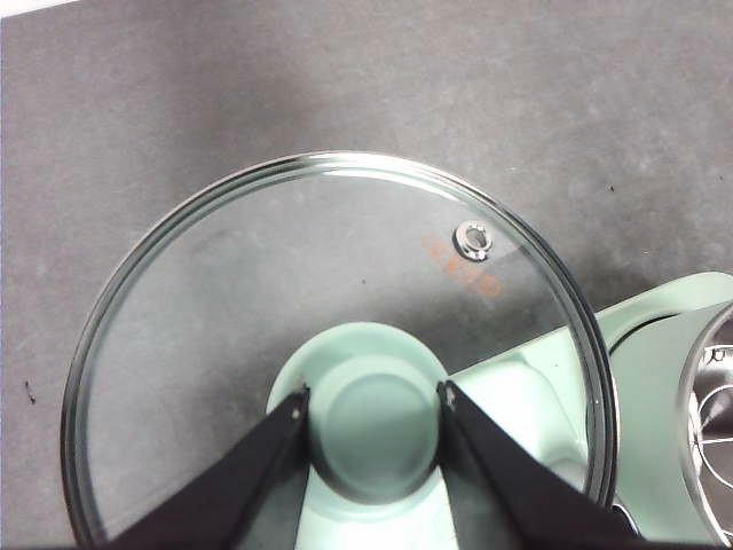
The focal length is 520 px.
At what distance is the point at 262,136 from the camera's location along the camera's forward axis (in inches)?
15.92

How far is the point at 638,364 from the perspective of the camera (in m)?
0.302

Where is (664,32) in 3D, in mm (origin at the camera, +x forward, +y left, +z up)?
(479, -266, 223)

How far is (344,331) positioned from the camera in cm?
12.0

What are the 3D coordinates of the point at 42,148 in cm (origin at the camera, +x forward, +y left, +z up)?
(38.0, 24.2, 9.3)

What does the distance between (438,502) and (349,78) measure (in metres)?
0.340

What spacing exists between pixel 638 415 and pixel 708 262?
219 mm

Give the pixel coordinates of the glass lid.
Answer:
[333, 276]

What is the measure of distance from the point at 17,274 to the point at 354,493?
354 mm

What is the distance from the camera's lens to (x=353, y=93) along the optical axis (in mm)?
424

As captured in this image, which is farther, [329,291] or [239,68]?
[239,68]

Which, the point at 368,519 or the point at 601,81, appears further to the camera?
the point at 601,81

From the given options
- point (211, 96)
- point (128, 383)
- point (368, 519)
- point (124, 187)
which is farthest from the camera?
point (211, 96)

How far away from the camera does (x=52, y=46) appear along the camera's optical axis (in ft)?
1.309

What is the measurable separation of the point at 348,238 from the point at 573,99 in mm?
233

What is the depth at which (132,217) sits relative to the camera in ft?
1.236

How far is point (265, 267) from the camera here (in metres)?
0.382

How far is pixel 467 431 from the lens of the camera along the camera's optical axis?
95mm
